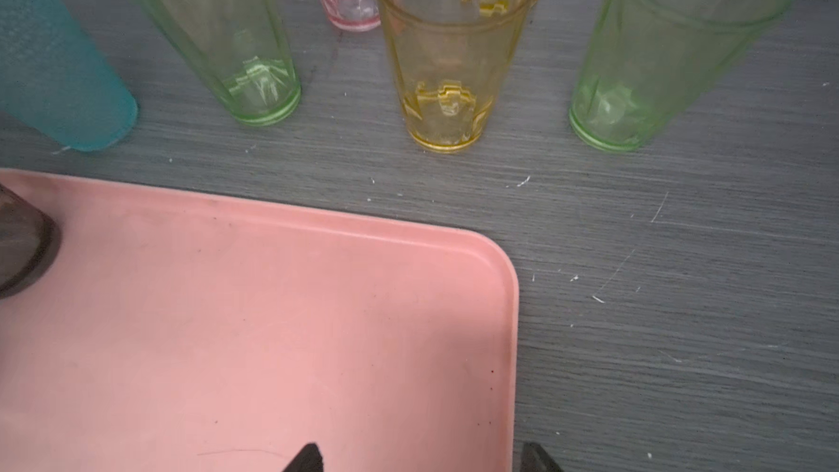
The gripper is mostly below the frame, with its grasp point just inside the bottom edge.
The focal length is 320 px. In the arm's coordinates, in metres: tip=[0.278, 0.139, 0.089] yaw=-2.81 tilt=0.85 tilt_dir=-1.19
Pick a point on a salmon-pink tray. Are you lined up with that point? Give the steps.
Salmon-pink tray: pixel (220, 331)
Going straight down, the gripper lands at: (431, 436)
Gap right in the picture ≈ -0.123 m
Gap up in the picture ≈ 0.053 m
Picture right, in the arm's axes = (cos(yaw), sin(yaw)) = (cos(-2.81), sin(-2.81)) = (-0.946, -0.326)
Picture up, in the arm's axes = (-sin(yaw), cos(yaw)) = (0.326, -0.946)
Move = gap right · picture right + gap up · picture up = -0.123 · (-0.946, -0.326) + 0.053 · (0.326, -0.946) = (0.134, -0.010) m
New position = tip + move = (0.278, 0.139) + (0.134, -0.010) = (0.412, 0.129) m
Length of the move = √(0.134² + (-0.010)²) = 0.134 m
Lined up (within 0.02 m)? 0.134 ≥ 0.02, so no
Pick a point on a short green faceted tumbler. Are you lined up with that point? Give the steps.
Short green faceted tumbler: pixel (668, 40)
Going straight down, the gripper lands at: (431, 436)
Gap right in the picture ≈ 0.121 m
Gap up in the picture ≈ 0.167 m
Picture right, in the arm's axes = (cos(yaw), sin(yaw)) = (cos(-2.81), sin(-2.81)) = (-0.946, -0.326)
Picture up, in the arm's axes = (-sin(yaw), cos(yaw)) = (0.326, -0.946)
Move = gap right · picture right + gap up · picture up = 0.121 · (-0.946, -0.326) + 0.167 · (0.326, -0.946) = (-0.060, -0.197) m
New position = tip + move = (0.278, 0.139) + (-0.060, -0.197) = (0.218, -0.058) m
Length of the move = √((-0.060)² + (-0.197)²) = 0.206 m
Lined up (within 0.02 m)? 0.206 ≥ 0.02, so no
